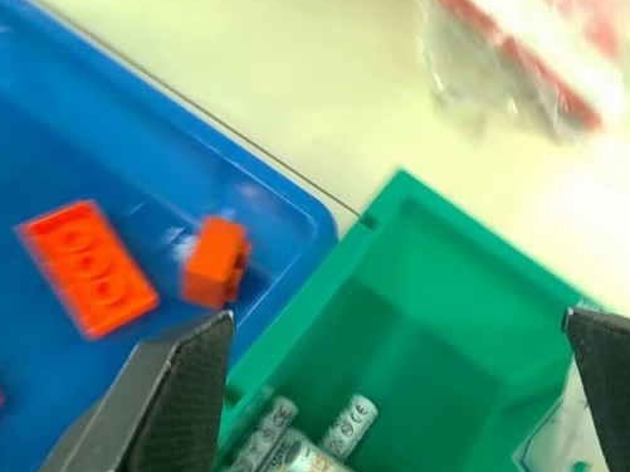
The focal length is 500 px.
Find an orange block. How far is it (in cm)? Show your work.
Position in the image: (103, 288)
Opposite edges: (54, 212), (126, 323)
Size in the image = sqrt((126 - 54)^2 + (323 - 212)^2) = 132 px
Real size: about 6.2 cm
Depth = focal length * real size / size in the image = 500 * 6.2 / 132 = 23.5 cm
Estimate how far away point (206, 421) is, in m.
0.082
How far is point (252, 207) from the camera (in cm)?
24.0
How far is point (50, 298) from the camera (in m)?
0.230
